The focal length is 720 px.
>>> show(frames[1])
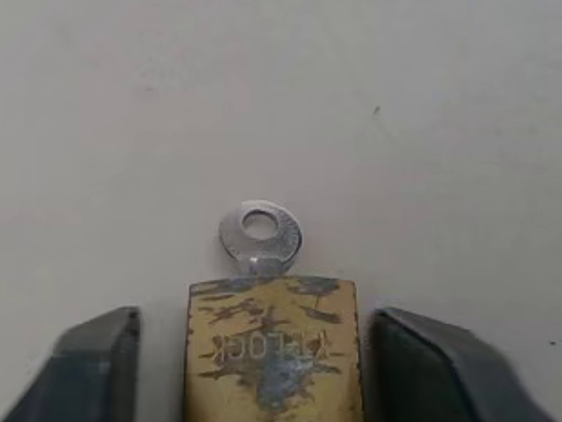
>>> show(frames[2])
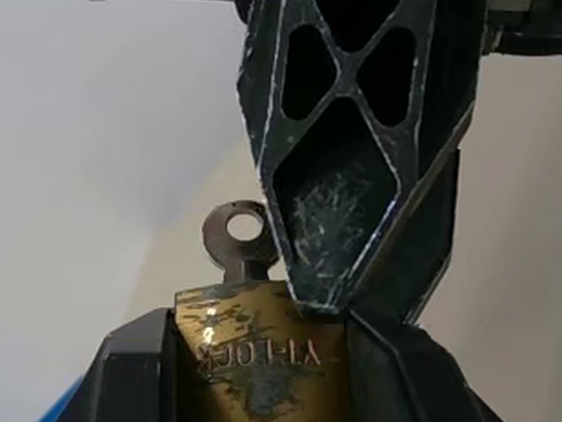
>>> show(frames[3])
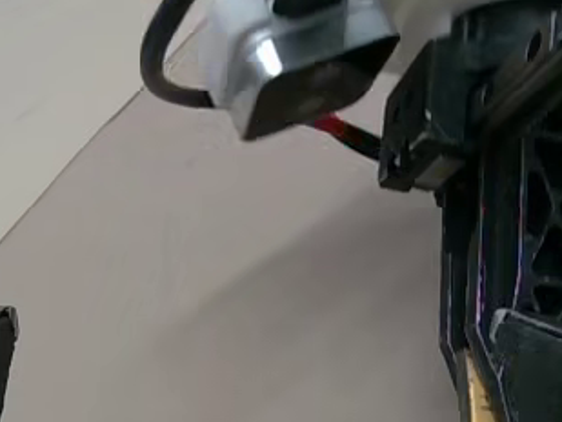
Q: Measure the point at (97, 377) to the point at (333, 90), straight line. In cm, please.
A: About 13.0 centimetres
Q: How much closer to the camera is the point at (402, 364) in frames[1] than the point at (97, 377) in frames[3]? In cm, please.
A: 14.6 centimetres
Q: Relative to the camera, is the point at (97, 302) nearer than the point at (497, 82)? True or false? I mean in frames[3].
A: False
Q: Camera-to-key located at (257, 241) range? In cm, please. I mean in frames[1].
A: About 10.9 centimetres
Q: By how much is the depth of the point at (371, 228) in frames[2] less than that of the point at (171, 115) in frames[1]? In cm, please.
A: 3.9 centimetres
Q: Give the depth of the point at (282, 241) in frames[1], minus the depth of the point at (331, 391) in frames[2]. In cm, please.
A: 2.2 centimetres
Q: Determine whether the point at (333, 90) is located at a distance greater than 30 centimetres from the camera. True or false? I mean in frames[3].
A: False
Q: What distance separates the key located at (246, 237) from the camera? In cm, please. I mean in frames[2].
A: About 9.7 centimetres
